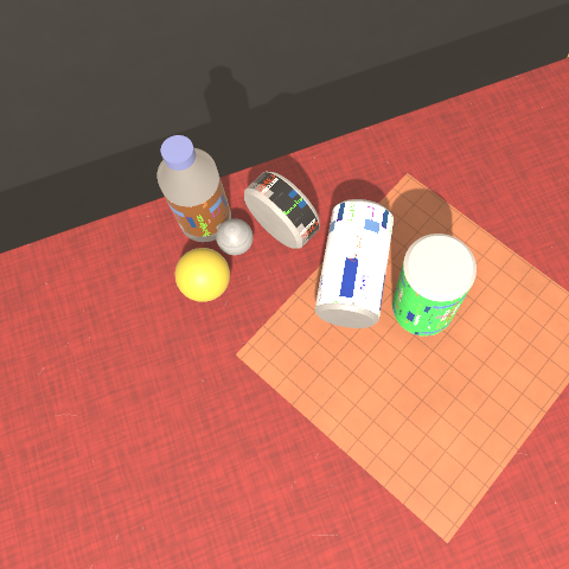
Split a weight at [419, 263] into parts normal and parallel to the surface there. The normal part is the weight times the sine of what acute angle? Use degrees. 90 degrees.
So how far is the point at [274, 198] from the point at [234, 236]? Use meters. 0.069m.
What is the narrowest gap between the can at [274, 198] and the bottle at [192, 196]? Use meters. 0.020m.
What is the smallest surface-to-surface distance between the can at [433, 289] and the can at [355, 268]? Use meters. 0.012m.
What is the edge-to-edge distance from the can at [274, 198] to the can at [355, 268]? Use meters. 0.010m.
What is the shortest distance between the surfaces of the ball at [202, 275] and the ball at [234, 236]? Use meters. 0.009m.
